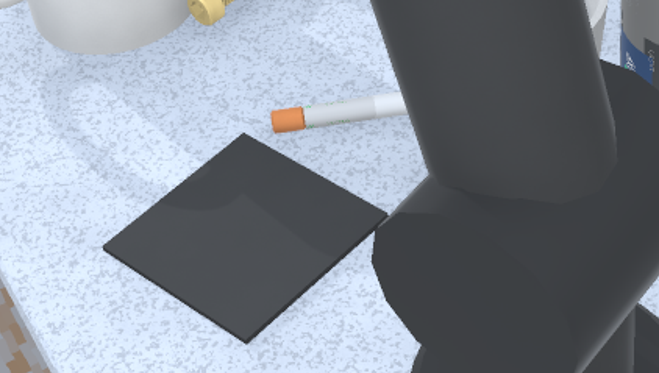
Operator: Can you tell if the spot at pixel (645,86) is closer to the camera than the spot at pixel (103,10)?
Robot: Yes.
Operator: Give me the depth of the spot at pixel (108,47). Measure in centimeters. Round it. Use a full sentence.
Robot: From the lens, the spot at pixel (108,47) is about 78cm away.
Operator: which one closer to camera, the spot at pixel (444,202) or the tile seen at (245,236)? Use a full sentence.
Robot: Between the spot at pixel (444,202) and the tile seen at (245,236), the lens is nearest to the spot at pixel (444,202).
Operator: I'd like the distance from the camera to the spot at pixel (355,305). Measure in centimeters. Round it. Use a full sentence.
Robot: Seen from the camera, the spot at pixel (355,305) lies at a depth of 65cm.
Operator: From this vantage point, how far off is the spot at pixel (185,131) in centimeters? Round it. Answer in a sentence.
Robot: The distance from the camera to the spot at pixel (185,131) comes out to 74cm.
